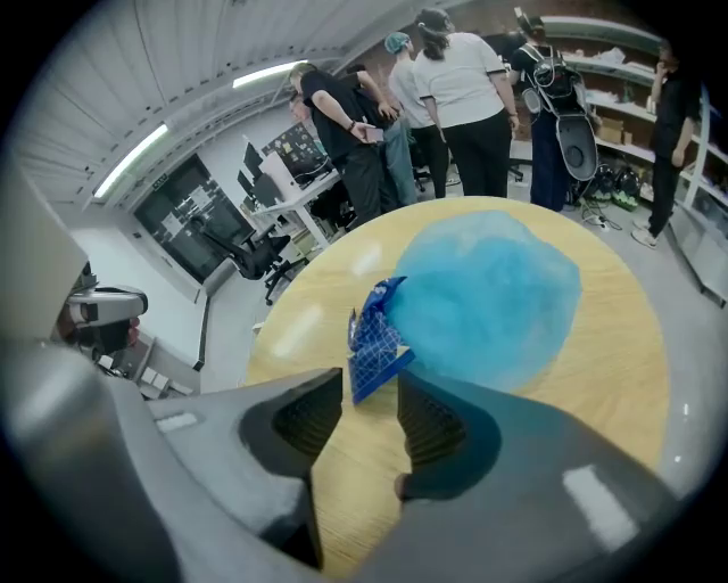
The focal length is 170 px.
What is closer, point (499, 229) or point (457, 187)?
point (499, 229)

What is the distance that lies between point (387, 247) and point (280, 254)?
2634mm

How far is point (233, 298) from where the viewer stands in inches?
94.22

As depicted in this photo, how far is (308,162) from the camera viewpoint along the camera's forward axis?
1026 millimetres

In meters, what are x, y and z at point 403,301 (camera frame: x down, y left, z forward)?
(0.011, -0.028, 0.136)

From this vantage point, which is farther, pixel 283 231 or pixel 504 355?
pixel 283 231

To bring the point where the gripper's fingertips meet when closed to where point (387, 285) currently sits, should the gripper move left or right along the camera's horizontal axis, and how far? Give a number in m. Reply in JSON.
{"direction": "right", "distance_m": 0.023}

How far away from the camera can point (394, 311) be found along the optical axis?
5.47 inches

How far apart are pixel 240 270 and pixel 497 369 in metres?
1.905

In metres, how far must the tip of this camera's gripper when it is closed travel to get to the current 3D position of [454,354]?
0.068

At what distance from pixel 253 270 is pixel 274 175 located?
86.8 cm

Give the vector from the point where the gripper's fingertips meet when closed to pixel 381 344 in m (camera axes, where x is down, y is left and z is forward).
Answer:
(-0.010, -0.017, 0.020)

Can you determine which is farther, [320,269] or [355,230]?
[355,230]

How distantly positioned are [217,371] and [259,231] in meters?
3.192

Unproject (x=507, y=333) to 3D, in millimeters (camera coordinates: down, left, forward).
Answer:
(32, -99, 100)

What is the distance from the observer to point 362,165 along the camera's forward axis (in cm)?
84.8

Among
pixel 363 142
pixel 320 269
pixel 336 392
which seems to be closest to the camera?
pixel 336 392

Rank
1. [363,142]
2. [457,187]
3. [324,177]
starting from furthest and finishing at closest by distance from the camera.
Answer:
[457,187]
[324,177]
[363,142]

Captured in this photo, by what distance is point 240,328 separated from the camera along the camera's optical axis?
5.631 ft

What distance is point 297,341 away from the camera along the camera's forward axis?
24.5 centimetres

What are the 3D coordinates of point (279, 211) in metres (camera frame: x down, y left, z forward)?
(-0.676, 0.792, 1.358)

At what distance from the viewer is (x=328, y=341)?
0.222 meters

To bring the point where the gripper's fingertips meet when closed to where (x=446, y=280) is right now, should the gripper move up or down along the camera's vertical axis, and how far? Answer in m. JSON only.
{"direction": "up", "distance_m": 0.058}

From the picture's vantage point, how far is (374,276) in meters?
0.268

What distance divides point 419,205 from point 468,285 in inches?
12.16

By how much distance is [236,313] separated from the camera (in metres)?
2.013

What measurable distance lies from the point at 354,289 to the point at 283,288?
1.815m
